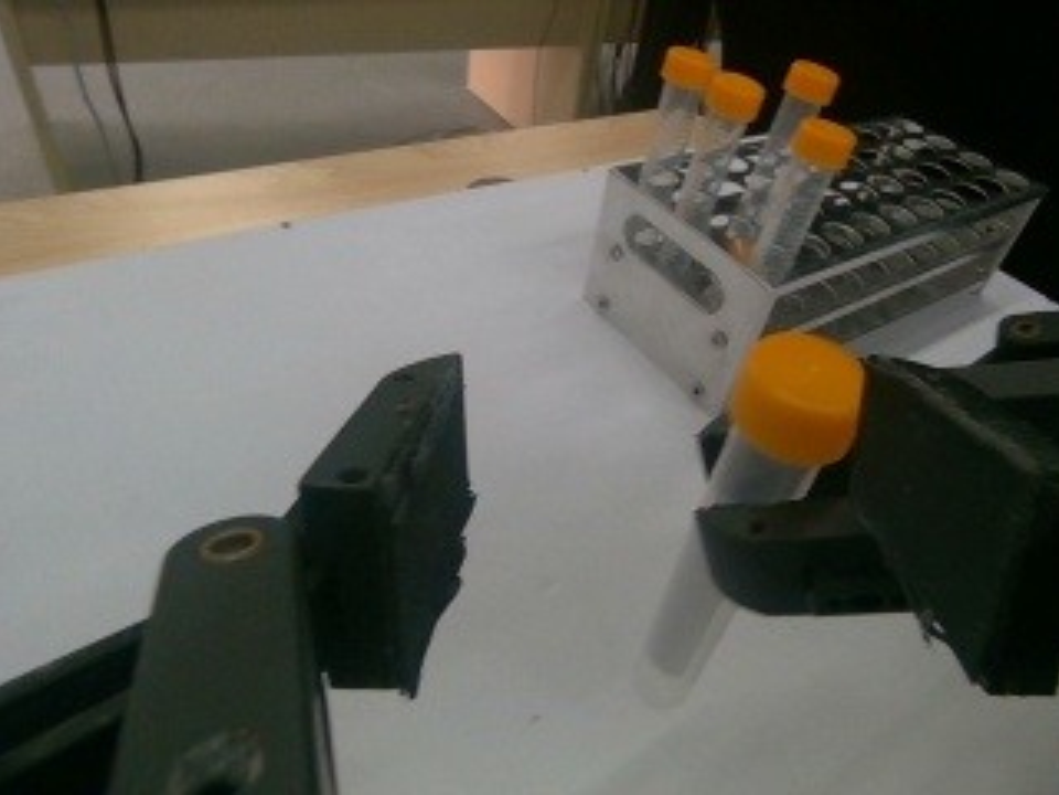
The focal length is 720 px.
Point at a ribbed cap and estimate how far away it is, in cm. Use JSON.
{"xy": [795, 399], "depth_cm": 11.1}
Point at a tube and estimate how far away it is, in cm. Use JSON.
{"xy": [766, 465], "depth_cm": 12.4}
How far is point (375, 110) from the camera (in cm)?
211.0
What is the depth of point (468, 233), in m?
0.40
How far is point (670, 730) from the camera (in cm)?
21.9
